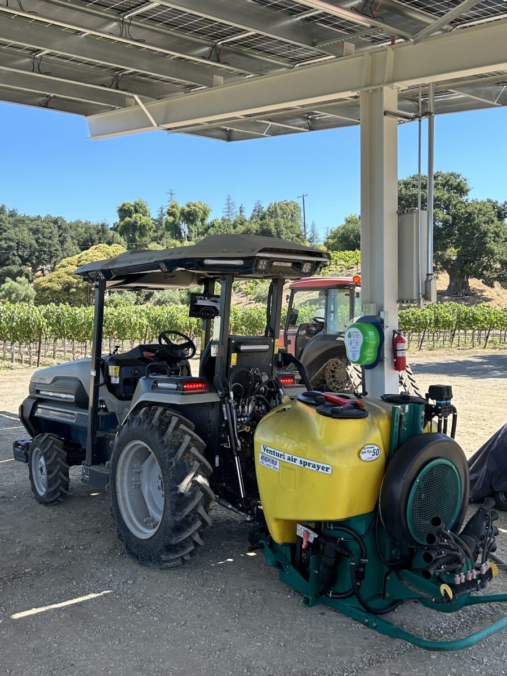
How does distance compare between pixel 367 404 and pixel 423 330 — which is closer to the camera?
pixel 367 404

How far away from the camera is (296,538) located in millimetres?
3871

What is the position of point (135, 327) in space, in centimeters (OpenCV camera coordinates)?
(-426, -38, 2238)

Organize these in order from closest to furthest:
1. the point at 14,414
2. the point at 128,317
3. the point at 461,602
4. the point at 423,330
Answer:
the point at 461,602
the point at 14,414
the point at 128,317
the point at 423,330

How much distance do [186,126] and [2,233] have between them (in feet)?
189

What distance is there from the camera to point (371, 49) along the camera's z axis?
688 centimetres

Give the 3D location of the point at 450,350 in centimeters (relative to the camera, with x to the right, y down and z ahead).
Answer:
(834, 54, 2625)

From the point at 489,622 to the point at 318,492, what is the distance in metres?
1.34

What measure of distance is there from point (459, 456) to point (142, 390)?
7.80 feet

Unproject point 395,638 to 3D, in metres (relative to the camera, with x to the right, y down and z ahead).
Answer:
(0.79, 1.66, 3.43)

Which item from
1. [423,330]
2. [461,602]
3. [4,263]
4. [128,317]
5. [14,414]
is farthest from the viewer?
[4,263]

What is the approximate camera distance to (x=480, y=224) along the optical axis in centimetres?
4412

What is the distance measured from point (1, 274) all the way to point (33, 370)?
4323cm

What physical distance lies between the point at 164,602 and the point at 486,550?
199 centimetres

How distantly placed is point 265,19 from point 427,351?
21.2 m

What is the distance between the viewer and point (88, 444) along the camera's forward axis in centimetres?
542

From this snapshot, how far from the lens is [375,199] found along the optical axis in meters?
7.24

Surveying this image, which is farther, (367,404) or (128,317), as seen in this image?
(128,317)

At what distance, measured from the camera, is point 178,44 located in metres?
7.16

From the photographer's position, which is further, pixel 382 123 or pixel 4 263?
pixel 4 263

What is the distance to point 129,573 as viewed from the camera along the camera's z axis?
4375 mm

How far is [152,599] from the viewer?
3982mm

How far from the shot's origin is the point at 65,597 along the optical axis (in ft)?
13.2
